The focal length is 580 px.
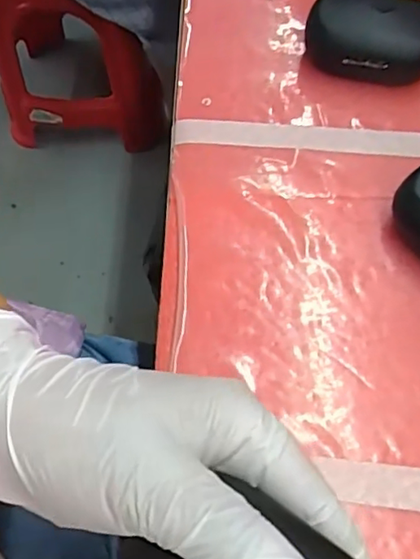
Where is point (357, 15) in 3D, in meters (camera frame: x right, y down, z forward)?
(0.092, -0.165, 0.370)

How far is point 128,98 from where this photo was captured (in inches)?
48.87

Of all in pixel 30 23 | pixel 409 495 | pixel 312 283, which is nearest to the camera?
pixel 409 495

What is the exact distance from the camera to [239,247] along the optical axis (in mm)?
335

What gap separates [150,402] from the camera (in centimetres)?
17.4

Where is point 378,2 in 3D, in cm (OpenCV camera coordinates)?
(10.5, -17.4, 37.3)

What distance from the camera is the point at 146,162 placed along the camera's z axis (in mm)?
1355

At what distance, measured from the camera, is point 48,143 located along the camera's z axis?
54.36 inches

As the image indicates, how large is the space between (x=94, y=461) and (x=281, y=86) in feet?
0.990

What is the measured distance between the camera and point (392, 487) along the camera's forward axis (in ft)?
0.897

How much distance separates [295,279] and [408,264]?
0.063 metres

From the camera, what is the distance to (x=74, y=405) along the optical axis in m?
0.172

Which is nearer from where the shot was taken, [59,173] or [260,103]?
[260,103]

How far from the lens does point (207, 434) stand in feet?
0.579

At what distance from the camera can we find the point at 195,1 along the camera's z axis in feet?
1.414

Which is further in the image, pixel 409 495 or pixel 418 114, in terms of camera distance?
pixel 418 114

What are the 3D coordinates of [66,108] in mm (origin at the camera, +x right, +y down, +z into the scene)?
(-309, -368, 1244)

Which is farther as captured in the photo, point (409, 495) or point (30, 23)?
point (30, 23)

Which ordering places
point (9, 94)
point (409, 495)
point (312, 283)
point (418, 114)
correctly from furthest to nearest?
1. point (9, 94)
2. point (418, 114)
3. point (312, 283)
4. point (409, 495)

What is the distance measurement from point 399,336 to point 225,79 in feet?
0.681

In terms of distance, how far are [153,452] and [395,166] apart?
263 millimetres

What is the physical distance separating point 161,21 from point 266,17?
2.251ft

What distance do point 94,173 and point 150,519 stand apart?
1304 mm
